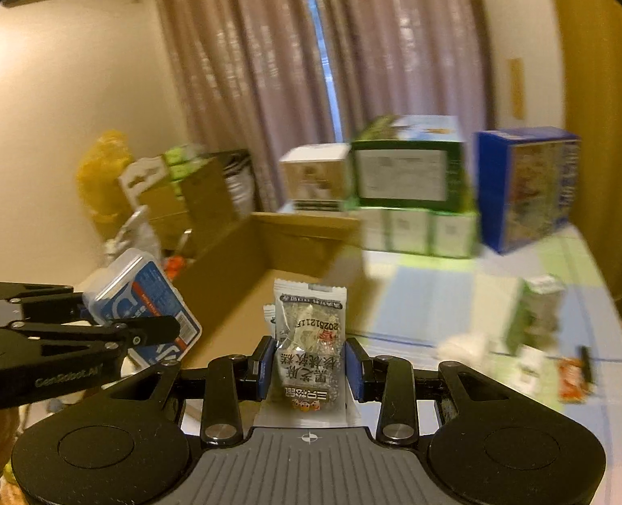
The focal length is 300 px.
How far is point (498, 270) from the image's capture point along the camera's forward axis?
0.488 meters

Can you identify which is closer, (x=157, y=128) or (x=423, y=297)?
(x=423, y=297)

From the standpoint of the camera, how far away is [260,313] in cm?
51.1

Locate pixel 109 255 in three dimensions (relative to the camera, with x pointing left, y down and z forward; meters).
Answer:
(0.805, -0.001, 1.023)

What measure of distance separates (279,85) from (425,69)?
770 millimetres

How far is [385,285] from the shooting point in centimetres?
52.0

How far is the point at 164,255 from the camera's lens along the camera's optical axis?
1211mm

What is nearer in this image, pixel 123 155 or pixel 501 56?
pixel 501 56

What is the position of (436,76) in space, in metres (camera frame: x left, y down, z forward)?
(-0.602, -0.859, 1.194)

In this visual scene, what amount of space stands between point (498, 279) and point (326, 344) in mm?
472

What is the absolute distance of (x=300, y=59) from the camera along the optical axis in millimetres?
1349

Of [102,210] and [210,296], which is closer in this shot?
[210,296]

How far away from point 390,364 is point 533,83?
99.0cm

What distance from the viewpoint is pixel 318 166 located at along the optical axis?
1.952 ft

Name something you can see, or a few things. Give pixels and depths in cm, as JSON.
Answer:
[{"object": "table", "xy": [431, 283], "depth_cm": 50.0}]

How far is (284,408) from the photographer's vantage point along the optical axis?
0.398ft

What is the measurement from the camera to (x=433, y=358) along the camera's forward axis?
1.226ft

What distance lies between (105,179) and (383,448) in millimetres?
1630
